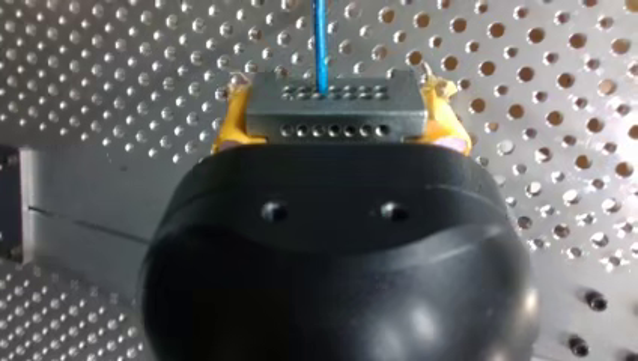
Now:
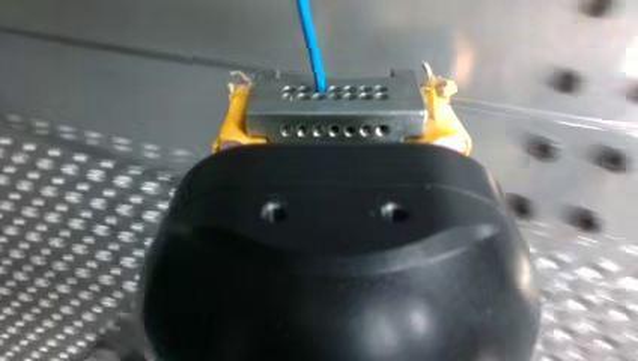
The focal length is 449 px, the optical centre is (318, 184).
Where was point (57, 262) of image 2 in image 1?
out of view
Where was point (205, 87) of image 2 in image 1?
hidden
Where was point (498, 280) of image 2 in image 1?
on the gripper
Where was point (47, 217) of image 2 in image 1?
out of view
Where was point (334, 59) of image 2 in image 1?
hidden
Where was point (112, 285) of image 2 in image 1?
out of view
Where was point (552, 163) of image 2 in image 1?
out of view
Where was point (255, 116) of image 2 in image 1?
moved
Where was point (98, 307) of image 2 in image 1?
out of view
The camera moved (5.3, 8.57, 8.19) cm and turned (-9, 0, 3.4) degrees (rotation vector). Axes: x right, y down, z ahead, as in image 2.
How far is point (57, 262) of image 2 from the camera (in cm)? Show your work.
Same point in image 1: out of view, so can't triangulate
Estimated depth ≈ 32.9 cm
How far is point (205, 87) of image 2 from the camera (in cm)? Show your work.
Same point in image 1: hidden, so can't triangulate
Estimated depth ≈ 24.3 cm
